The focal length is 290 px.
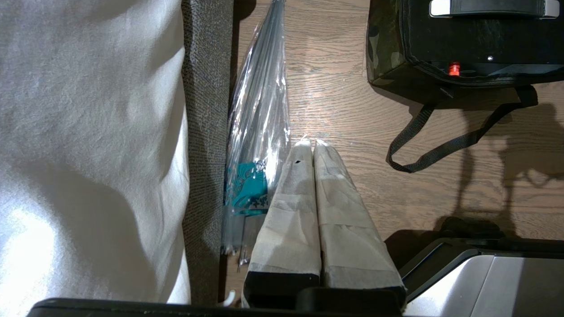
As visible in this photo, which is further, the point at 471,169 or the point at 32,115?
the point at 471,169

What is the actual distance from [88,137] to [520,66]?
0.561 meters

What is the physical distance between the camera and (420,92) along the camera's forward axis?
54.2 cm

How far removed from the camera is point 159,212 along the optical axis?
0.236 metres

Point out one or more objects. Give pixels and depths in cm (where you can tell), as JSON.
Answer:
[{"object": "black strap", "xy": [445, 144], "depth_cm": 60.4}, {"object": "clear plastic bag", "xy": [261, 119]}, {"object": "wooden floor", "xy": [337, 110], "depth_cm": 61.4}, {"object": "case", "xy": [481, 38], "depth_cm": 43.8}, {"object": "camouflage bag", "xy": [382, 47], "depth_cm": 50.4}]

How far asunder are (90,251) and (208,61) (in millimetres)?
271

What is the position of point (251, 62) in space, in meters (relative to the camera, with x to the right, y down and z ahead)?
(-0.062, -0.197, 0.598)

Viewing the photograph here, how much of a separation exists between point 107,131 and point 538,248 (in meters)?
0.490

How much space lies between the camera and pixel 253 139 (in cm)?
55.7

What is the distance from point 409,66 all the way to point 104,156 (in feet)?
1.429

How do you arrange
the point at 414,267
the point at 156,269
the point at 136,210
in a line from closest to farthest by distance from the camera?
1. the point at 136,210
2. the point at 156,269
3. the point at 414,267

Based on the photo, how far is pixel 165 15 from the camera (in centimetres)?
23.8

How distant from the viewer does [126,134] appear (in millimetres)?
197

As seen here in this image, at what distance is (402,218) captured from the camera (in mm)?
610

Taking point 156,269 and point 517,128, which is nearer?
point 156,269

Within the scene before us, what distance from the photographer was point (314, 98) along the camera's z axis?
0.616 m

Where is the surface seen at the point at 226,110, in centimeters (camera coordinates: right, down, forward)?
(-9.3, -8.0, 48.5)

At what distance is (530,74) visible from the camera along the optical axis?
0.441 metres
